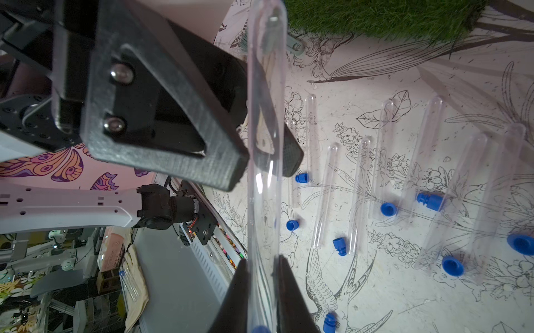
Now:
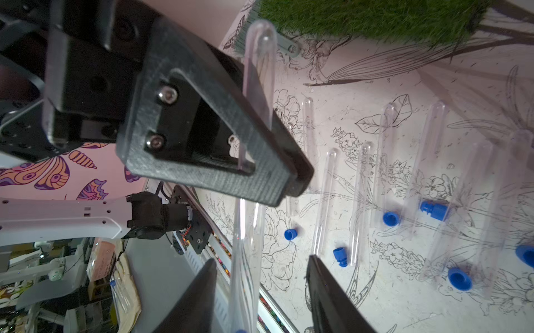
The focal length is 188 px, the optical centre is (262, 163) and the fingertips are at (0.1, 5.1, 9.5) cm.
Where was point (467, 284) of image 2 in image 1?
[460, 270]
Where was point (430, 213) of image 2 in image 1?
[426, 204]
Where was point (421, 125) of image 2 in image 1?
[419, 119]
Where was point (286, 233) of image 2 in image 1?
[288, 224]
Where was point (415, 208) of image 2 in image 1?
[412, 199]
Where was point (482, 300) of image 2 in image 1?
[475, 287]
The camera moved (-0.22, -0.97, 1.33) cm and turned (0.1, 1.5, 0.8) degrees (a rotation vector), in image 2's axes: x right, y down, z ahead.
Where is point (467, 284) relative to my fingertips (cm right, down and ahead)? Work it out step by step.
In image 1: (460, 270)
Lens distortion: small
Corrected for the turn = (460, 270) rotated by (-0.1, -1.5, -0.8) degrees = (451, 265)
Shift in y = 265 - 284 = -19 px
Pixels from centre = 265 - 163 = 102 px
Depth = (focal length * move down - pixels from centre * move ahead) / shift = (188 * (-0.97) - 102 * 1.33) / (-19) = (-182.36 - 135.66) / (-19) = -318.02 / (-19) = 16.7 cm
Right of the camera ≈ 18.3 cm
Down from the camera ≈ 10.1 cm
From the fingertips = (right, down, depth) - fingertips = (18.3, 10.1, 16.7) - (0.1, 5.1, 9.5) = (18.2, 5.0, 7.2) cm
Between the fingers? no
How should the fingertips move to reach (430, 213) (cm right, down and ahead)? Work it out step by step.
In image 1: (426, 204)
Lens distortion: small, but non-square pixels can throw off triangulation
Depth ≈ 20.3 cm
Right of the camera ≈ 18.2 cm
Down from the camera ≈ 5.1 cm
From the fingertips = (right, down, depth) - fingertips = (18.2, 5.1, 20.3) - (0.1, 5.1, 9.5) = (18.1, 0.0, 10.8) cm
Between the fingers? no
